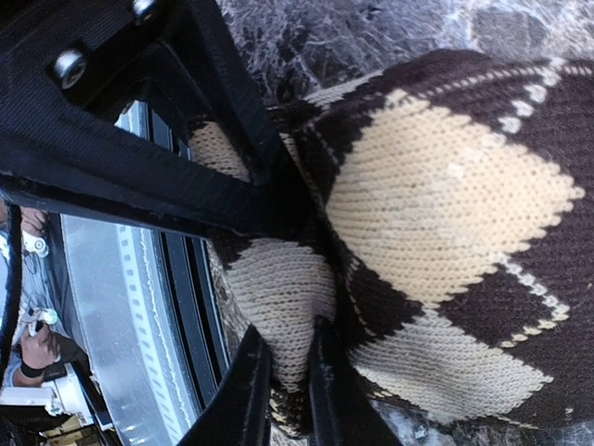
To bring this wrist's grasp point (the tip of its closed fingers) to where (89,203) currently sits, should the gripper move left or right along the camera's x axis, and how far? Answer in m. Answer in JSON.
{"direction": "left", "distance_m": 0.045}

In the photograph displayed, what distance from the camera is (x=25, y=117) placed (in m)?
0.036

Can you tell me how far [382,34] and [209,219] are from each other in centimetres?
6.5

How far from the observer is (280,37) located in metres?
0.096

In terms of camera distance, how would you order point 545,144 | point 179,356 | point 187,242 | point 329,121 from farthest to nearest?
point 179,356 > point 187,242 > point 329,121 > point 545,144

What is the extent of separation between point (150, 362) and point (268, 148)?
0.210 m

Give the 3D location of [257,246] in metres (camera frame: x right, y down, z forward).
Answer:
(-0.007, 0.005, 0.074)

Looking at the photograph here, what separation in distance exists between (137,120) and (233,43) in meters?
0.148

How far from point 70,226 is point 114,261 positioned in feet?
0.852

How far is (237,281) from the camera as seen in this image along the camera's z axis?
2.97 inches

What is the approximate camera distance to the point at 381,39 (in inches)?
2.85

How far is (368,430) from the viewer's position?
1.63 inches

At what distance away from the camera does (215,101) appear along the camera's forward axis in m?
0.069

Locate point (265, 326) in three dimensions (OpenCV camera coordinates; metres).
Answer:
(-0.005, 0.024, 0.071)

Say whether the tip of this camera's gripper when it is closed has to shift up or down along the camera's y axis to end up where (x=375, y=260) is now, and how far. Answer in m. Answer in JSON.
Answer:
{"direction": "up", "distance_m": 0.023}

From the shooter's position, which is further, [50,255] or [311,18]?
[50,255]

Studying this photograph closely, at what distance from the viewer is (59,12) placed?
37 mm

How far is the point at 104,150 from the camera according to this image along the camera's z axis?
4.6cm

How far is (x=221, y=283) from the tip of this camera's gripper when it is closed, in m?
0.062

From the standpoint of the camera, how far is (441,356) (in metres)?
0.055

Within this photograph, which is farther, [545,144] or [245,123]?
[245,123]

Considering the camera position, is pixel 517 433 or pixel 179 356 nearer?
pixel 517 433

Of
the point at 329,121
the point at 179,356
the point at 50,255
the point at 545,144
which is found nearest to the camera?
the point at 545,144

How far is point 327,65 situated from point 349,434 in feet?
0.297

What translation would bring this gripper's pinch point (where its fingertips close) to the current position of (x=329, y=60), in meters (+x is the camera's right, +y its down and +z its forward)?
(0.011, -0.078, 0.004)

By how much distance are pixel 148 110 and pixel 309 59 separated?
0.421 feet

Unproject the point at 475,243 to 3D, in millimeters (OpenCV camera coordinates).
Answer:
(30, 3, 45)
